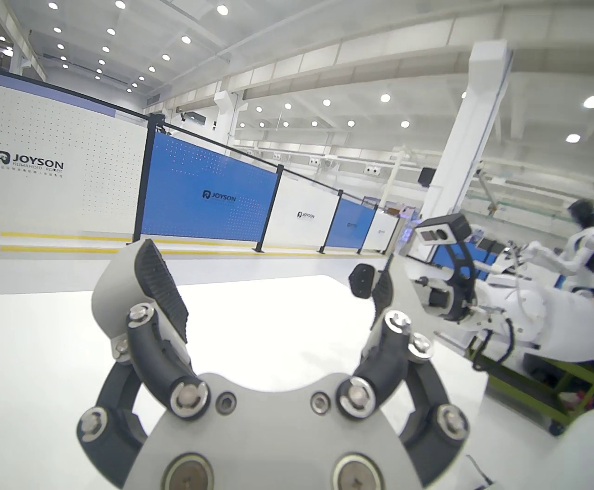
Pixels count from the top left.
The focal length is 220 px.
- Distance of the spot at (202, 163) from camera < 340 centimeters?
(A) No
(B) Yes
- B
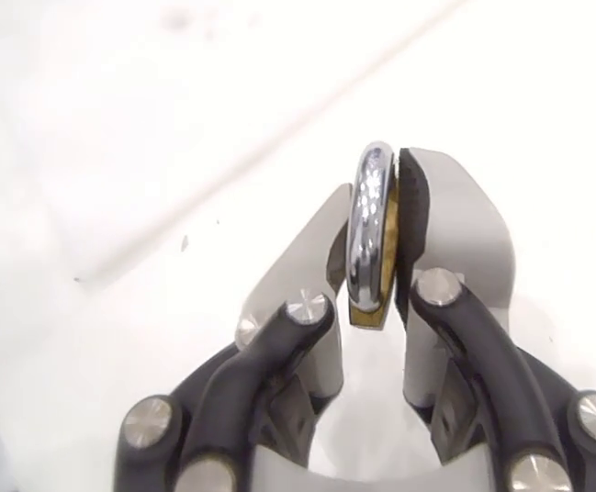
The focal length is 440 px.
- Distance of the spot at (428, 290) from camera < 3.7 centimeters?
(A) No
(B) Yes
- A
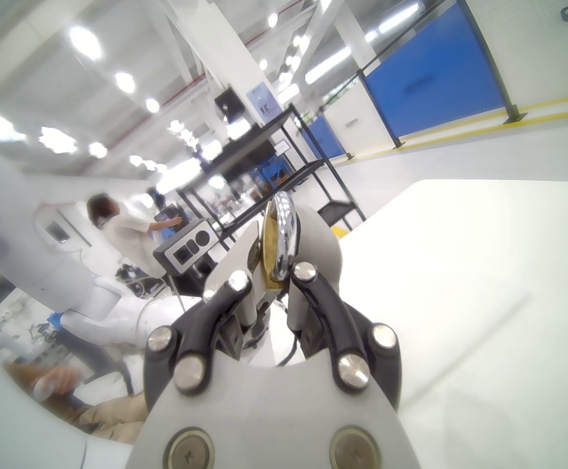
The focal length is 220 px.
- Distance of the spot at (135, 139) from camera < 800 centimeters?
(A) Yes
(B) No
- A
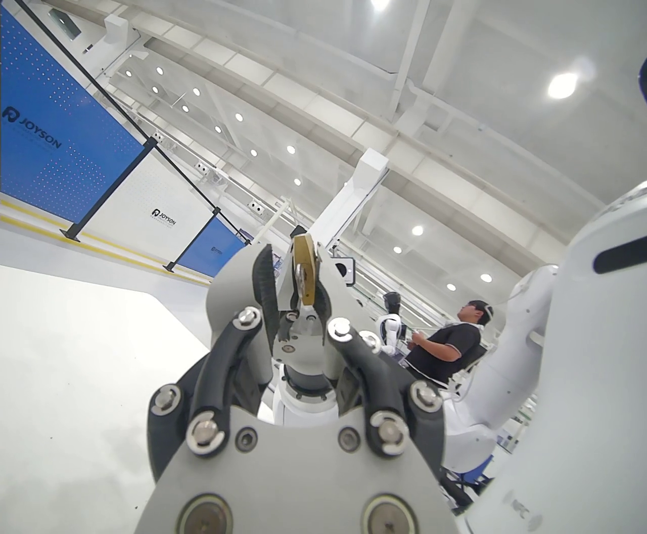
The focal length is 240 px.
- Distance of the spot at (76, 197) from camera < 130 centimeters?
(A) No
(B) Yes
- A
